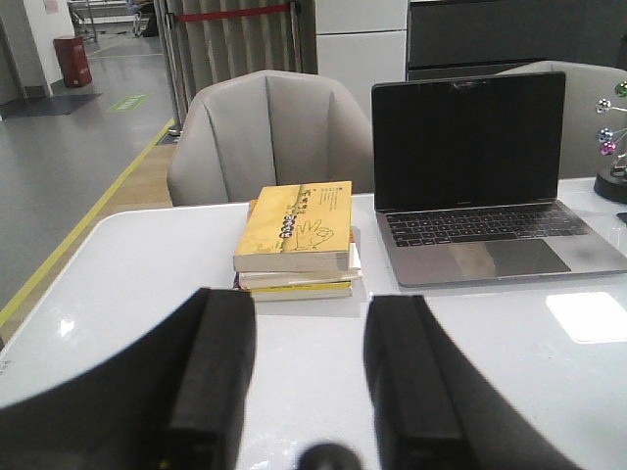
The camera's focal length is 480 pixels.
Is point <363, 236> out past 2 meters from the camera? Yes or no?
No.
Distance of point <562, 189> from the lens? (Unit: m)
Around 0.848 meters.
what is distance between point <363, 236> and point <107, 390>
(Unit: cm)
Around 68.1 centimeters.
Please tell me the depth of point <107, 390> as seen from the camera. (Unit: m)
Around 0.073 meters.
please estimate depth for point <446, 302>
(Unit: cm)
Around 58.9 centimeters.
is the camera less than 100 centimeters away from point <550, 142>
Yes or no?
Yes.
